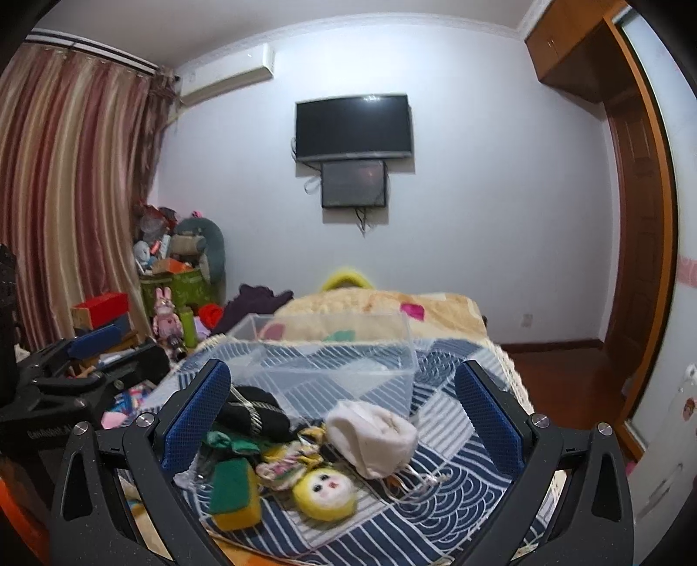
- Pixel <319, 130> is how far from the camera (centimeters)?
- 147.9 centimeters
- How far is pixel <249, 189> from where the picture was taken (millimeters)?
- 1710 millimeters
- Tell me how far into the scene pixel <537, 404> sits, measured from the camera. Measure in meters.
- 1.110 meters
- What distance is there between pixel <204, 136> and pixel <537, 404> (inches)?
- 114.3 inches
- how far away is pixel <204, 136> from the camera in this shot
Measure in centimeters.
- 166.3 centimeters
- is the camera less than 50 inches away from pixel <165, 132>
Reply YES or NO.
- NO
